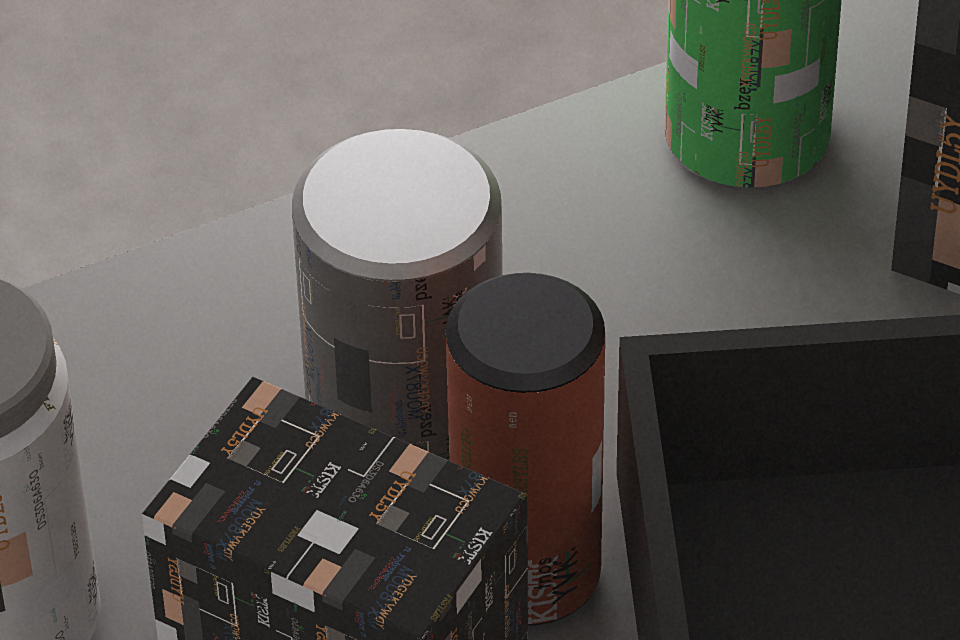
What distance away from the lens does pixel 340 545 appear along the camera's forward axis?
1.10 meters

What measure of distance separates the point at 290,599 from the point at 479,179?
243 millimetres

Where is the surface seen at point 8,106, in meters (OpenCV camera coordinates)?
(-0.360, -0.163, 2.803)

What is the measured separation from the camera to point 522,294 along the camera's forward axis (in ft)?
4.02

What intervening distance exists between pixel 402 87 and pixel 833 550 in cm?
152.9

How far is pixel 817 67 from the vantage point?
1.40 meters

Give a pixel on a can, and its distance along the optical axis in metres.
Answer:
[535,421], 1.213 metres

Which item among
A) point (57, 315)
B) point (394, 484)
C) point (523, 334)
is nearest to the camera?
point (394, 484)

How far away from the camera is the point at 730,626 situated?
1.29 m

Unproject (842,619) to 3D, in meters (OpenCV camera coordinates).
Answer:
(0.128, 0.106, 1.296)

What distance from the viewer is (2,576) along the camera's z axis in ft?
4.03

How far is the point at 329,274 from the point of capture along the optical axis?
127.8cm

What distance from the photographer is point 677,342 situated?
128.9cm

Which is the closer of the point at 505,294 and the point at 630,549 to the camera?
the point at 505,294

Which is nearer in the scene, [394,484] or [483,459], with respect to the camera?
[394,484]

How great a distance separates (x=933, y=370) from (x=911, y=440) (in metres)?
0.04

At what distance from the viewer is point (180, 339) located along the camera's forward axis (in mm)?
1394

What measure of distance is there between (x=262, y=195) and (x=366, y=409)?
56.08 inches
